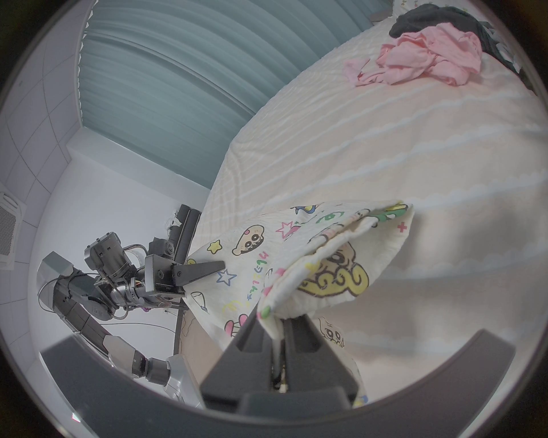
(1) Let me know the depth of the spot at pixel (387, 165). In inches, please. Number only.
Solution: 6.8
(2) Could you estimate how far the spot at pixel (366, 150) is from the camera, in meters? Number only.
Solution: 0.208
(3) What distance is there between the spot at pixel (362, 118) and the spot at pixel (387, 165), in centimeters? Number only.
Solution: 14.1
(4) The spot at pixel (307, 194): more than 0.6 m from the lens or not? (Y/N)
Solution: N.
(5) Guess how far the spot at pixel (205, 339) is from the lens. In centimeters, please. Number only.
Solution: 126.8
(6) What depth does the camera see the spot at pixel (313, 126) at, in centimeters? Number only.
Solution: 35.7
